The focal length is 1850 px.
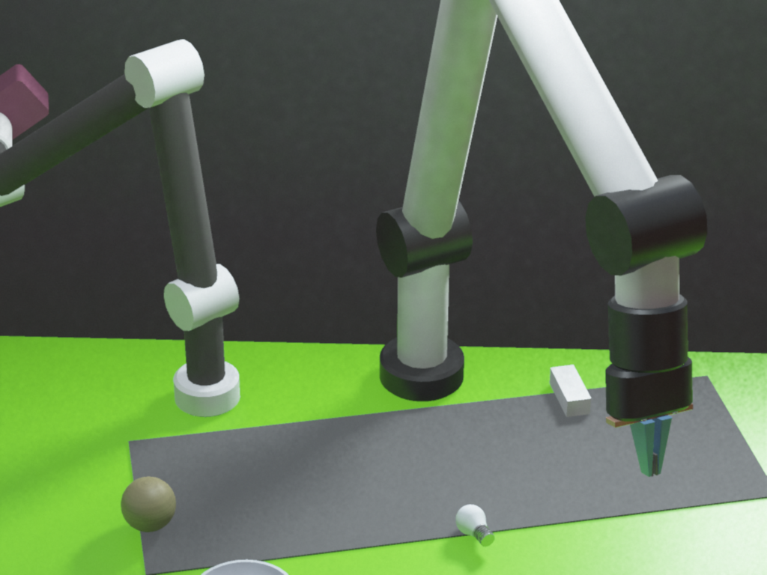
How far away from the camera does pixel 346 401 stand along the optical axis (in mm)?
2110

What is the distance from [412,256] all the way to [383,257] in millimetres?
64

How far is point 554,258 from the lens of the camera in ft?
8.047

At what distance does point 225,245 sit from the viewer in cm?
246.0

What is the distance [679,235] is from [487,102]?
0.731m

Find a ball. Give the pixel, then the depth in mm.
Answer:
(147, 504), 1878 mm

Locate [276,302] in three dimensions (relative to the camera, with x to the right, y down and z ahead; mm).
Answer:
(-145, 20, 2506)

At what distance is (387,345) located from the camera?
7.033ft

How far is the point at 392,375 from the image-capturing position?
6.896 feet

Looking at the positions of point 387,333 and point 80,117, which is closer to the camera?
point 80,117

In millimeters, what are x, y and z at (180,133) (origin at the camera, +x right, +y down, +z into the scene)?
(-212, -161, 1936)

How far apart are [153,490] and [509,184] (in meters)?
0.731

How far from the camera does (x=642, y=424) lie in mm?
1700

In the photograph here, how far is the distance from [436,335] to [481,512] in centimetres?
26.0

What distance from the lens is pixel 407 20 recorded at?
2.276 metres

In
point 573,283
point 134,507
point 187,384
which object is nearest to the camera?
point 134,507

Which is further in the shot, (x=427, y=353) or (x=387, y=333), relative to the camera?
(x=387, y=333)

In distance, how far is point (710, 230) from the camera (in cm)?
242.1
